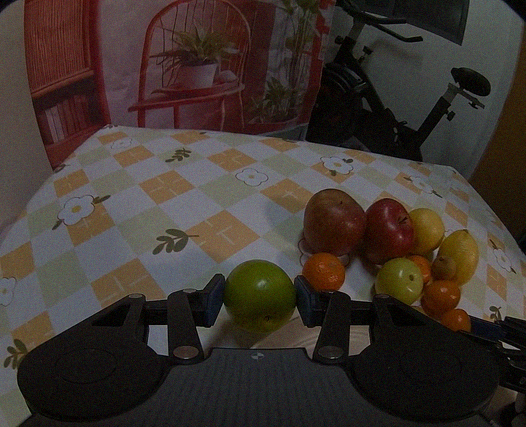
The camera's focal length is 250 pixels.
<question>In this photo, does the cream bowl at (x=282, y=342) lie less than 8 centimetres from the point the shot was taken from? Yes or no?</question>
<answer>No.</answer>
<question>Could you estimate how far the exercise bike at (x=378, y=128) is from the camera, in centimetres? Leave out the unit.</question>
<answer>109.4</answer>
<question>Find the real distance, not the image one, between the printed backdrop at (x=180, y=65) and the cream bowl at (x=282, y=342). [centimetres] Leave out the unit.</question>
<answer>76.8</answer>
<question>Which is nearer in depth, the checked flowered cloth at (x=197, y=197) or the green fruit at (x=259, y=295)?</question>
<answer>green fruit</answer>
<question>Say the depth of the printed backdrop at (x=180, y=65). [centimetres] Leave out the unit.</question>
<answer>61.5</answer>
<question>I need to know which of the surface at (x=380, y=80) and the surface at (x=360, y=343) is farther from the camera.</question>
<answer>surface at (x=380, y=80)</answer>
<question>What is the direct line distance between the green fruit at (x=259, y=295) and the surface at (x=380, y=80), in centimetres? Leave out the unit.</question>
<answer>152.7</answer>
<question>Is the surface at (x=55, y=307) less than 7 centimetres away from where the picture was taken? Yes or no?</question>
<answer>No.</answer>
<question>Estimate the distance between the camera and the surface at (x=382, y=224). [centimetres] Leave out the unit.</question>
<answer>20.9</answer>
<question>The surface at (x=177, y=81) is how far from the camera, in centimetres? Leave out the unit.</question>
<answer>64.6</answer>
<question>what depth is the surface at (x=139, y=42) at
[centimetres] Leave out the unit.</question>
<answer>47.6</answer>
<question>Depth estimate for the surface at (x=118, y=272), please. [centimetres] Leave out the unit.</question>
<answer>19.5</answer>
